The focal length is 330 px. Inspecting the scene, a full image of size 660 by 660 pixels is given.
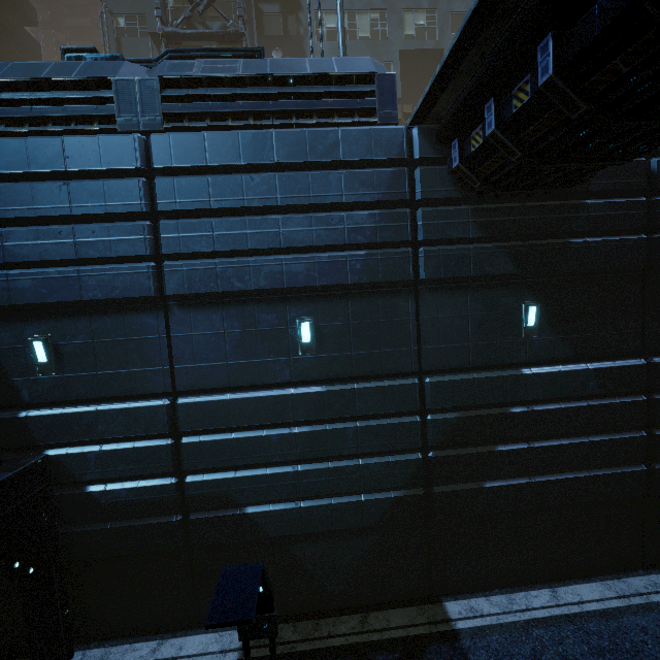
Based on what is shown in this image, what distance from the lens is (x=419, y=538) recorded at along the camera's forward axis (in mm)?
8562

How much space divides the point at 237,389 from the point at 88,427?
11.1ft

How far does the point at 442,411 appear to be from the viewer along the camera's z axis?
27.4ft

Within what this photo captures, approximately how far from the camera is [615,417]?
27.9 feet

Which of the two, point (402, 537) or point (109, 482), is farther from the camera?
point (402, 537)

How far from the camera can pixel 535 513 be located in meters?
8.76

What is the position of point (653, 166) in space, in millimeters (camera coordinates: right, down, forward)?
(8029, -4059, 8195)

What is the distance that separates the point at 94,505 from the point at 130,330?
417 centimetres

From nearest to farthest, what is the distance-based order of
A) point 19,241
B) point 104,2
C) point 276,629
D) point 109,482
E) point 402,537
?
1. point 276,629
2. point 19,241
3. point 109,482
4. point 402,537
5. point 104,2

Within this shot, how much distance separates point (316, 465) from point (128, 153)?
8.31m

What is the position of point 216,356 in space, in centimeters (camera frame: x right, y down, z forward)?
(-272, 63, 788)

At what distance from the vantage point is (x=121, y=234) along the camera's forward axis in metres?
7.34

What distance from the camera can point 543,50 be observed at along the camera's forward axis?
4406mm

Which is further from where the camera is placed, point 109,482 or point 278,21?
point 278,21

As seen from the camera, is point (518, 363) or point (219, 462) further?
point (518, 363)

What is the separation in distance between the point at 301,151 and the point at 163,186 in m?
3.18

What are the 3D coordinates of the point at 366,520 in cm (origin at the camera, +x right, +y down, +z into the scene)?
(91, 473, 820)

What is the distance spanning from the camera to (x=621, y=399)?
8531mm

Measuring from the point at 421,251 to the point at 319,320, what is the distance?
2953 millimetres

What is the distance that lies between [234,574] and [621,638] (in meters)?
9.93

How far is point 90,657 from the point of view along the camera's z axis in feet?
25.5

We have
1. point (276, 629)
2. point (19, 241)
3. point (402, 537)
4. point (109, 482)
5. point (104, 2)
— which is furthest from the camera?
point (104, 2)

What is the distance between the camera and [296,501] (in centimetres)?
812
